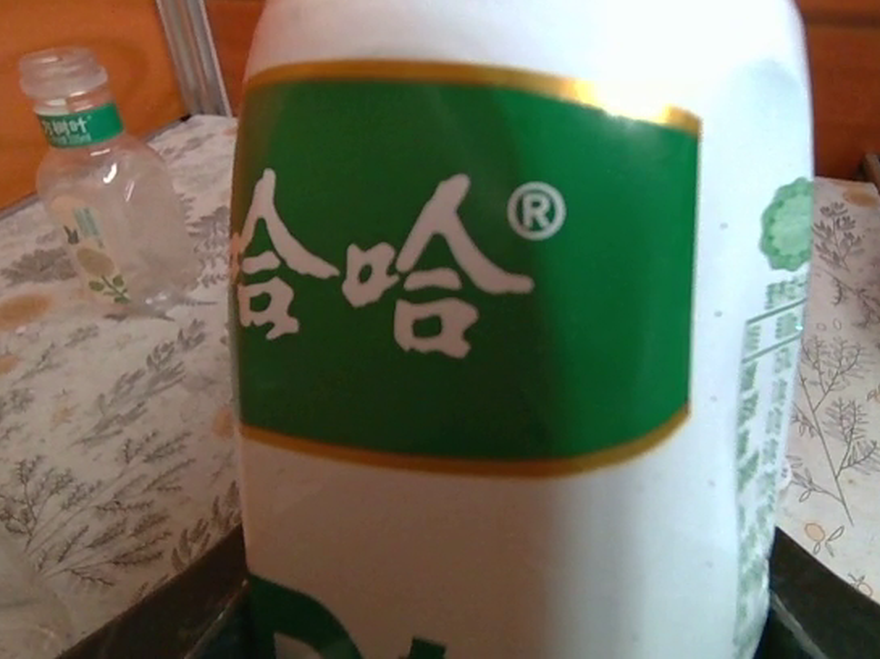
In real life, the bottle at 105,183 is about 164 mm long.
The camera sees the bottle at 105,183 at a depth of 360 mm.
